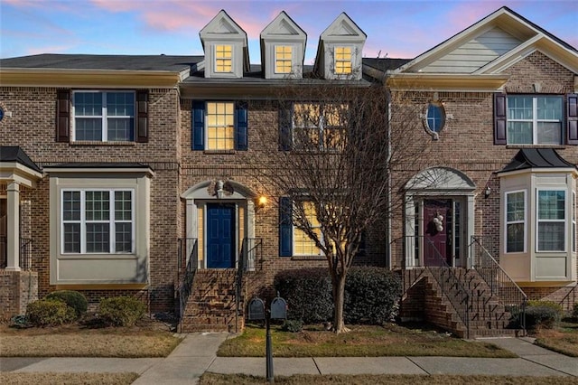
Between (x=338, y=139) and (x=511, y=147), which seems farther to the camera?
(x=511, y=147)

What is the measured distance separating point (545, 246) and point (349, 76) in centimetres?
705

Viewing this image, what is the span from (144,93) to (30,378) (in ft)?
29.4

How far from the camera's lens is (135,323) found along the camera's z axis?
579 inches

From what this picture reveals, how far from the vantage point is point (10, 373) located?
9656mm

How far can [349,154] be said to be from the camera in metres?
13.4

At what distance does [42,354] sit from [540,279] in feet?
40.9

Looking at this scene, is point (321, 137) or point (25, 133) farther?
point (25, 133)

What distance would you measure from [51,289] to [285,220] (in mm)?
6555

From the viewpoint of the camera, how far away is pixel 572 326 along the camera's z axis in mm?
14953

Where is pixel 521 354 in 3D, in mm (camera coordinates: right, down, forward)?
(4556, 3176, 11633)

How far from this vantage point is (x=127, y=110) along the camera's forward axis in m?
16.4

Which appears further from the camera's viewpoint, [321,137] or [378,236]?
[378,236]

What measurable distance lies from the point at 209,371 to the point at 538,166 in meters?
10.7

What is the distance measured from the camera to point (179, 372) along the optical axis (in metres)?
10.0

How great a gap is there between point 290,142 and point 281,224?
353 centimetres

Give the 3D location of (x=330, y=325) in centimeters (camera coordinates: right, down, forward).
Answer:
(103, 328, 1461)

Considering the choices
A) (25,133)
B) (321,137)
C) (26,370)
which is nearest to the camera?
(26,370)

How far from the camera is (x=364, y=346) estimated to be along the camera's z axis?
1205cm

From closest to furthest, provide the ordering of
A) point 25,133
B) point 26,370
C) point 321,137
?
point 26,370, point 321,137, point 25,133

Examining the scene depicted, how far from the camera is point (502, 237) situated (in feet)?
55.3

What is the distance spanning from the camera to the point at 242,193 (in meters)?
17.2

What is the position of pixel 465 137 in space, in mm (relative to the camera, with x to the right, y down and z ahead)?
(5046, -1561, 16969)
